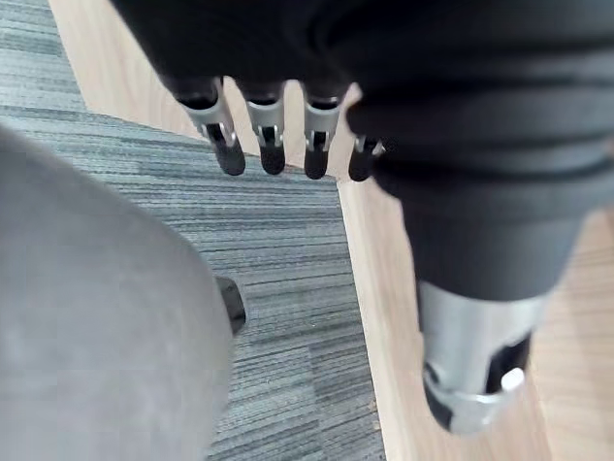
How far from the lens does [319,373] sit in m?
0.500

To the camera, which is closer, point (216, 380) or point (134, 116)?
point (216, 380)

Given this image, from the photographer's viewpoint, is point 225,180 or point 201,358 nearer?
point 201,358

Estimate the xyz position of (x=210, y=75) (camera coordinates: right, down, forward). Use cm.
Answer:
(-2.2, -3.6, 6.9)

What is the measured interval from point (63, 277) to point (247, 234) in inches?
19.07

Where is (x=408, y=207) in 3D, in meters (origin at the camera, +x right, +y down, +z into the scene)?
(0.017, -0.004, 0.049)

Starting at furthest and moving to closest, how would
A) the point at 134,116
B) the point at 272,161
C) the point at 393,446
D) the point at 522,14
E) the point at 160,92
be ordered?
the point at 393,446 > the point at 134,116 > the point at 160,92 > the point at 272,161 > the point at 522,14

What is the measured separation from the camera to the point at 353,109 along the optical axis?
1.91 inches

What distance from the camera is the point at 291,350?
0.492 metres

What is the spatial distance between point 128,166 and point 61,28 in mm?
206

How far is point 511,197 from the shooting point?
3.8 centimetres

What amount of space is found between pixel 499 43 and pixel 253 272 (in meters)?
0.491

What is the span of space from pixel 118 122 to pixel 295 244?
353 mm

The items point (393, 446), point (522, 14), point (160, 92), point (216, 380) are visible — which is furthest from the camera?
point (393, 446)

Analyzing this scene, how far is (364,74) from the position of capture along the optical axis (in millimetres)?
38

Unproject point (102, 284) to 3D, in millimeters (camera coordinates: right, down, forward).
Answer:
(-27, 7, 39)

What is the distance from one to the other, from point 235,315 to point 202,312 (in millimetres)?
46

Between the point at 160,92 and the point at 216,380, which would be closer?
the point at 216,380

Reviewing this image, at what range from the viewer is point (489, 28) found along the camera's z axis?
1.32 inches

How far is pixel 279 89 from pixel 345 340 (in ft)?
1.682

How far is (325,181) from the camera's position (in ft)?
2.025

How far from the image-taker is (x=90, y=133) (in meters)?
0.467

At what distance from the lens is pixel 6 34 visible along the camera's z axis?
460 millimetres
